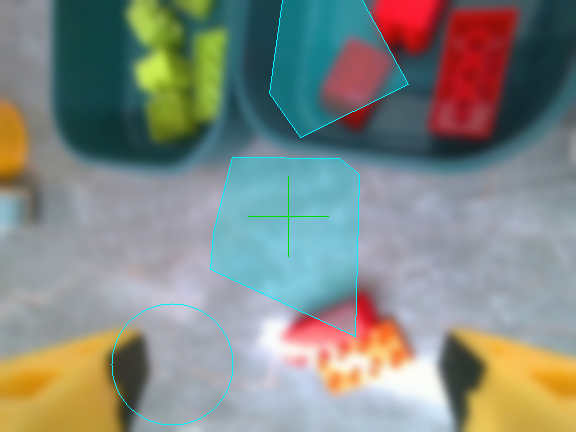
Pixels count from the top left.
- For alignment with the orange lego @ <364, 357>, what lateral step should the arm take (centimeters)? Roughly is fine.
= 5 right
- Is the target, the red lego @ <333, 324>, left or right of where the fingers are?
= right
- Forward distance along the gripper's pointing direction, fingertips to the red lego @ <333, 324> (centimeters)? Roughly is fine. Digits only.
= 10
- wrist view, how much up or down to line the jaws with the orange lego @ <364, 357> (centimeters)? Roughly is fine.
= 12 down
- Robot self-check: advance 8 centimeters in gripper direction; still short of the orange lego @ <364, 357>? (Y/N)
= Y
